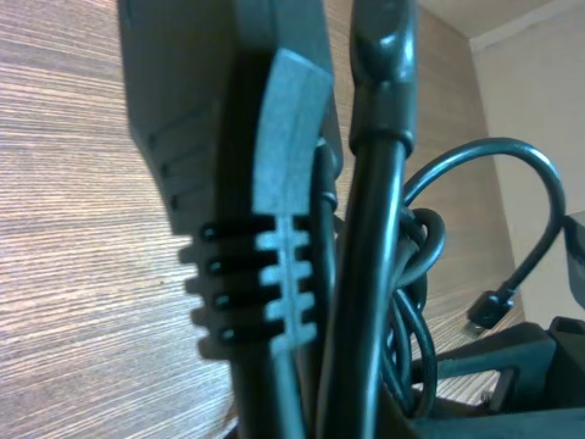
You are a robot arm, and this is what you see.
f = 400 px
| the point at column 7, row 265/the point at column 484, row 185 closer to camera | the point at column 7, row 265 |
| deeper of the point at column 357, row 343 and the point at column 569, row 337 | the point at column 569, row 337 |
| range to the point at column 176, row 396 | 27.7 centimetres |
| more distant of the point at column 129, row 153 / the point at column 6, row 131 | the point at column 129, row 153 |
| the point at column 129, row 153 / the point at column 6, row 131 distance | 6.8 centimetres |
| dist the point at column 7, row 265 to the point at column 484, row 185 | 71.1 centimetres |
